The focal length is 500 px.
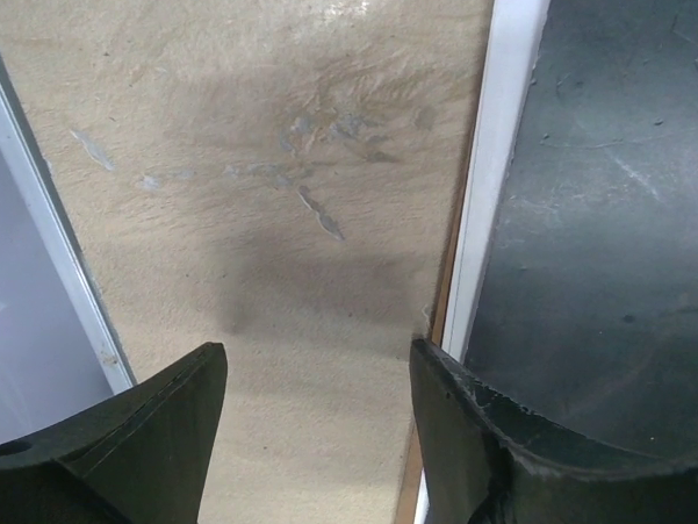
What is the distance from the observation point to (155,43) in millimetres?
117

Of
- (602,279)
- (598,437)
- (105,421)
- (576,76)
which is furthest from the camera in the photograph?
(598,437)

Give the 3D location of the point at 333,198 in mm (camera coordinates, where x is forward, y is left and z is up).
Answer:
(130, 4, 17)

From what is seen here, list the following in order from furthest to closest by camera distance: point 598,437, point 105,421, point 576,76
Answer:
point 598,437, point 576,76, point 105,421

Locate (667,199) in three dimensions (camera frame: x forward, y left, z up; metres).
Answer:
(0.116, -0.074, 0.015)

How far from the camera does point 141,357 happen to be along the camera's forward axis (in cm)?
17.0

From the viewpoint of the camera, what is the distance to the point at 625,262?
0.125 m

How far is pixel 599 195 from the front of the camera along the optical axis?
0.118m

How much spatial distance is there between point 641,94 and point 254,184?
9.2cm

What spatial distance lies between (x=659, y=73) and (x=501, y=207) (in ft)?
0.139

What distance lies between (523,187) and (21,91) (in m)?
0.129

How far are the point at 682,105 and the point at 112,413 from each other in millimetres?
129

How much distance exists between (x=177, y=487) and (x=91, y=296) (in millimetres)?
107

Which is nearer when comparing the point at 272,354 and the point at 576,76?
the point at 576,76

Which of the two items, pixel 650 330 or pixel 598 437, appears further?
pixel 598 437

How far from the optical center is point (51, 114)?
0.129m

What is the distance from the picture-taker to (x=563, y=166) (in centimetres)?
11.6

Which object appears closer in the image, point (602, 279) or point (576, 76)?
point (576, 76)

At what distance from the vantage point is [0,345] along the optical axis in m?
0.182

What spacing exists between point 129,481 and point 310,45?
0.094 meters

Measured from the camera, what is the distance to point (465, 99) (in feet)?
0.372

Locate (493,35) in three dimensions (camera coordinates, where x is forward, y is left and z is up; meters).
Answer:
(0.106, -0.031, 0.048)

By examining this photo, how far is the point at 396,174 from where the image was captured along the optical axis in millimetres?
125
